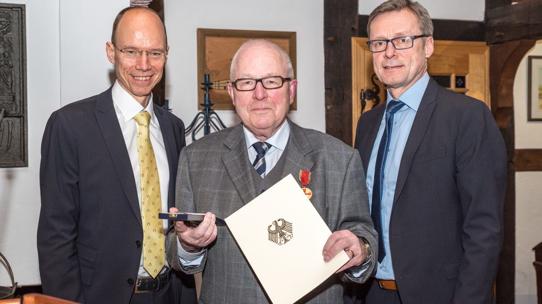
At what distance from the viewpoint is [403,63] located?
2.04 metres

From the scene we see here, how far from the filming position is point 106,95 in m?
2.12

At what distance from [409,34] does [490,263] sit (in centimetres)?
93

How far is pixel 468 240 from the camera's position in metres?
1.83

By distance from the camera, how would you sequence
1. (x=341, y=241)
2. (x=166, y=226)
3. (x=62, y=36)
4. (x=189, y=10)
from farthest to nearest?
(x=189, y=10) → (x=62, y=36) → (x=166, y=226) → (x=341, y=241)

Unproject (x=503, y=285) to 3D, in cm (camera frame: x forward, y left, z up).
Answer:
(510, -234, -135)

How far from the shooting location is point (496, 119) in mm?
4941

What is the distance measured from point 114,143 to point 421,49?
129 cm

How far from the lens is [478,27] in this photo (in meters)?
4.76

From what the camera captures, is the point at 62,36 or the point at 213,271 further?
the point at 62,36

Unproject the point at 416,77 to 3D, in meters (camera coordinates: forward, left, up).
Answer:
(2.09, -0.60, 0.31)

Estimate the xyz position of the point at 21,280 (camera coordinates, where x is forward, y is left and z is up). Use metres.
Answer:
(2.98, 1.47, -0.76)

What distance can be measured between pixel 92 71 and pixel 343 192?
5.56 feet

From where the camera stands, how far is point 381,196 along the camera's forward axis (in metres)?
2.00

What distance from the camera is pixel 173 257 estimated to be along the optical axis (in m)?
1.73

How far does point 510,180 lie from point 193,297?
13.4ft

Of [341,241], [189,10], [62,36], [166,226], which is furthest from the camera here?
[189,10]

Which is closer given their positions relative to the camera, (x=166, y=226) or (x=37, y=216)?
(x=166, y=226)

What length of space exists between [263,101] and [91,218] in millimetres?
816

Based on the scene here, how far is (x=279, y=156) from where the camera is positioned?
1.83 meters

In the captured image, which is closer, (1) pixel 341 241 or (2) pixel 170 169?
(1) pixel 341 241

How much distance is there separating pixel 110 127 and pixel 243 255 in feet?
2.54

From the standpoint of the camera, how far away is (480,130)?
183 centimetres
